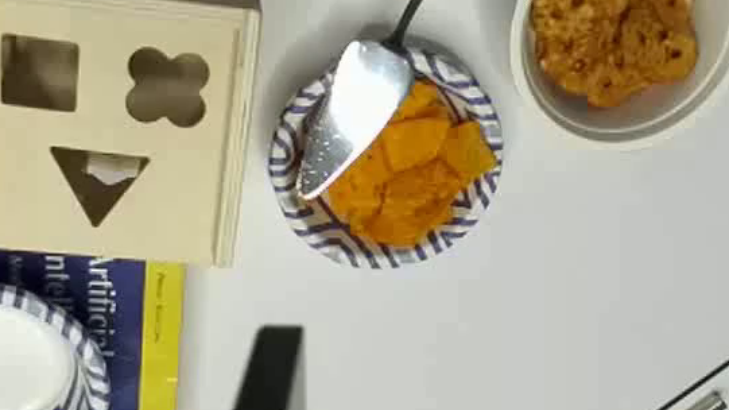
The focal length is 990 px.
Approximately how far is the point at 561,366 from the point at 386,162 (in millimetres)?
238

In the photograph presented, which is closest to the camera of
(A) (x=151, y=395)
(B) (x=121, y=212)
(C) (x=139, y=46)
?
(C) (x=139, y=46)

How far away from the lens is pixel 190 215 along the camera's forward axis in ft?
1.711

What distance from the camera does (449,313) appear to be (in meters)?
0.729

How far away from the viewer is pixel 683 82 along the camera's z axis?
2.070 ft

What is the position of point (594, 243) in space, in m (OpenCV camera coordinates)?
(0.168, 0.028, 0.719)

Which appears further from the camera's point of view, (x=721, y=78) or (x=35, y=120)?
(x=721, y=78)

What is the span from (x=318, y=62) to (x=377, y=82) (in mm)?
52

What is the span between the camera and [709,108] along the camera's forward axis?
0.619 meters

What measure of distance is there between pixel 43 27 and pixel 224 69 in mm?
85

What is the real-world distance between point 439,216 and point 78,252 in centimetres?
24.4

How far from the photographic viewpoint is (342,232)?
0.661 metres

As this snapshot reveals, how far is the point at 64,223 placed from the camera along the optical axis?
51.4 centimetres

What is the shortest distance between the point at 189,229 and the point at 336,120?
0.128 metres

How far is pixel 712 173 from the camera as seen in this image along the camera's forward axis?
70.7 cm

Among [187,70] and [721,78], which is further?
[721,78]

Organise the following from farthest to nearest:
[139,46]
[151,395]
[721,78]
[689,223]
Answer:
1. [689,223]
2. [151,395]
3. [721,78]
4. [139,46]

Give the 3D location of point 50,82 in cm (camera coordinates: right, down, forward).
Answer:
(-15.3, -5.9, 48.7)

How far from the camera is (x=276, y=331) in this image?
0.502 feet

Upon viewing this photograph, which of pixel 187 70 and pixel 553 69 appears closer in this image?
pixel 187 70

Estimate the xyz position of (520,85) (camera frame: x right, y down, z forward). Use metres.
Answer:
(0.094, -0.071, 0.594)

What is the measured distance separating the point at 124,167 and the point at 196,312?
0.211 meters

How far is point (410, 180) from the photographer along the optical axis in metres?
0.656
